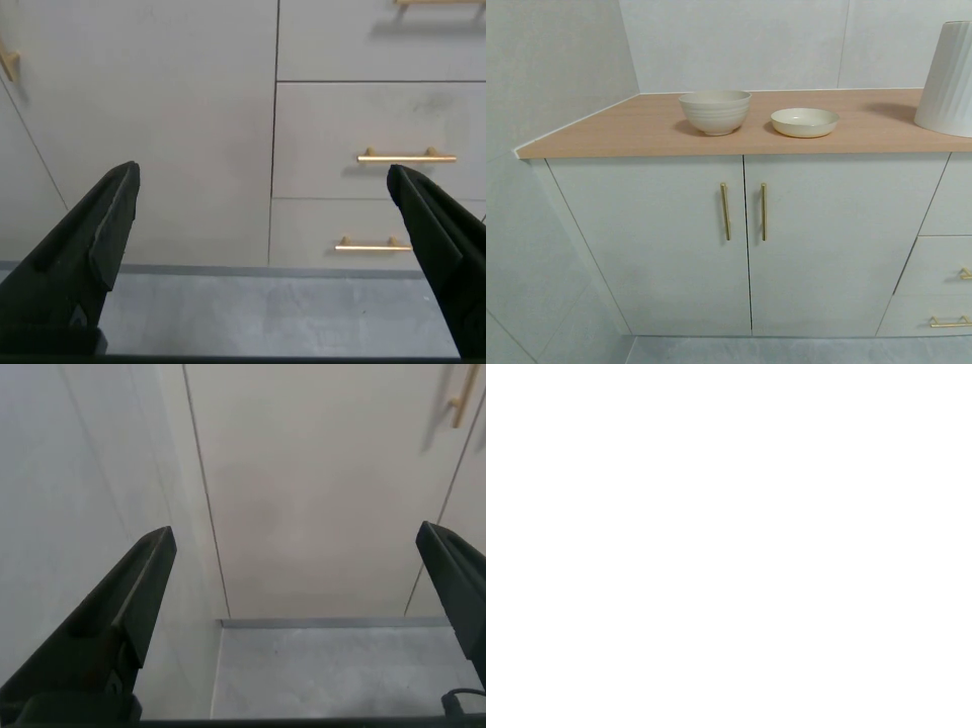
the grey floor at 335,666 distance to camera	0.759 metres
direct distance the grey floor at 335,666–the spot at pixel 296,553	0.323 metres
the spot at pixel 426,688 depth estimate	0.696 metres
